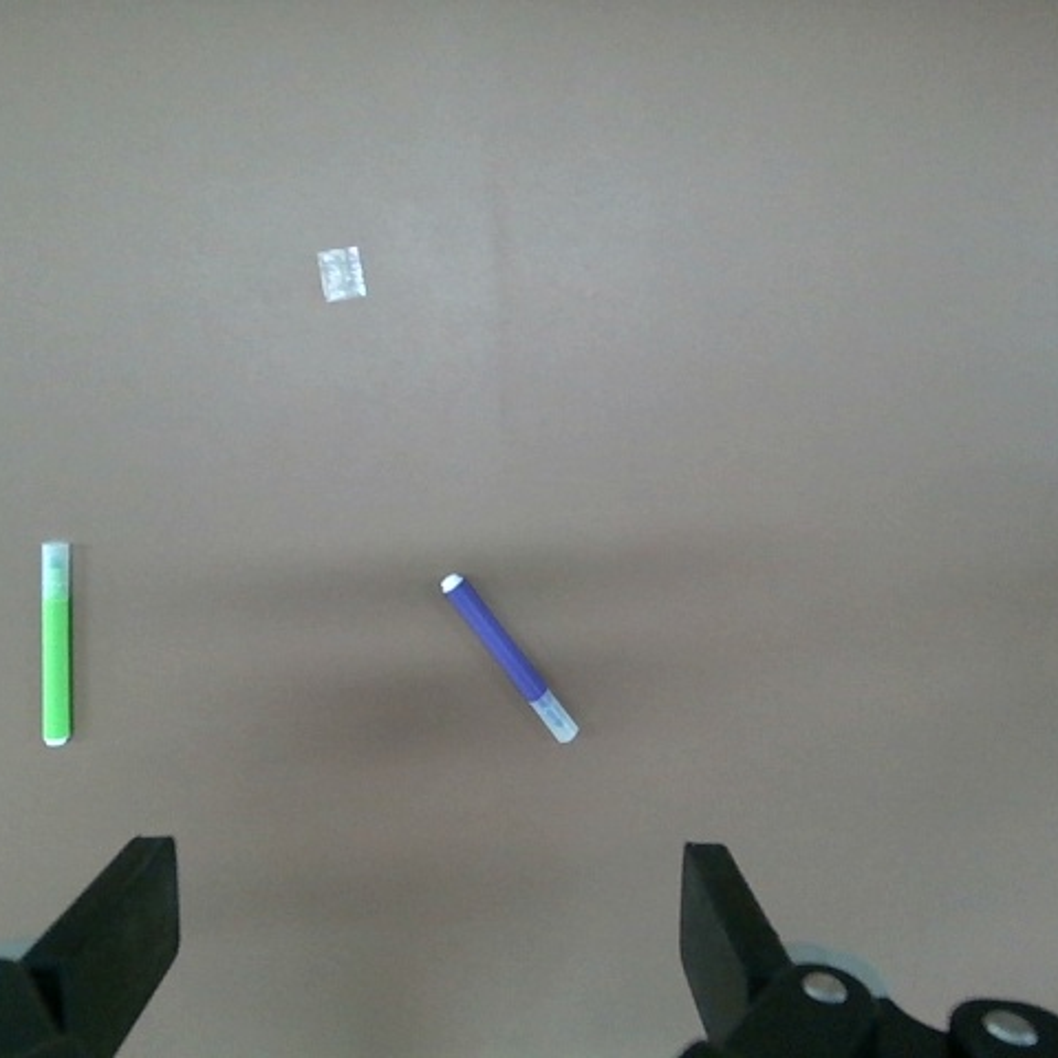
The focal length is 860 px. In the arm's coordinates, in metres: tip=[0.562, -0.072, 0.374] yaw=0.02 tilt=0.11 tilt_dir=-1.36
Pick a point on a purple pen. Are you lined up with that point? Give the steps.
Purple pen: pixel (459, 589)
Spot straight below the gripper: (458, 520)
Gap right in the picture ≈ 0.000 m
Gap up in the picture ≈ -0.042 m
Picture right, in the arm's axes = (cos(yaw), sin(yaw)) = (cos(0.02), sin(0.02)) = (1.000, 0.020)
Picture up, in the arm's axes = (-sin(yaw), cos(yaw)) = (-0.020, 1.000)
Move = gap right × picture right + gap up × picture up = 0.000 × (1.000, 0.020) + (-0.042) × (-0.020, 1.000) = (0.001, -0.042) m
Goal = tip + move = (0.562, -0.072) + (0.001, -0.042) = (0.563, -0.114) m
Distance to move = √(0.001² + (-0.042)²) = 0.042 m
Lined up (within 0.02 m)? 0.042 ≥ 0.02, so no
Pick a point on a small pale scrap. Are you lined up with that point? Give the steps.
Small pale scrap: pixel (340, 265)
Spot straight below the gripper: (458, 520)
Gap right in the picture ≈ -0.068 m
Gap up in the picture ≈ 0.157 m
Picture right, in the arm's axes = (cos(yaw), sin(yaw)) = (cos(0.02), sin(0.02)) = (1.000, 0.020)
Picture up, in the arm's axes = (-sin(yaw), cos(yaw)) = (-0.020, 1.000)
Move = gap right × picture right + gap up × picture up = -0.068 × (1.000, 0.020) + 0.157 × (-0.020, 1.000) = (-0.071, 0.156) m
Goal = tip + move = (0.562, -0.072) + (-0.071, 0.156) = (0.491, 0.084) m
Distance to move = √((-0.071)² + 0.156²) = 0.171 m
Lined up (within 0.02 m)? 0.171 ≥ 0.02, so no
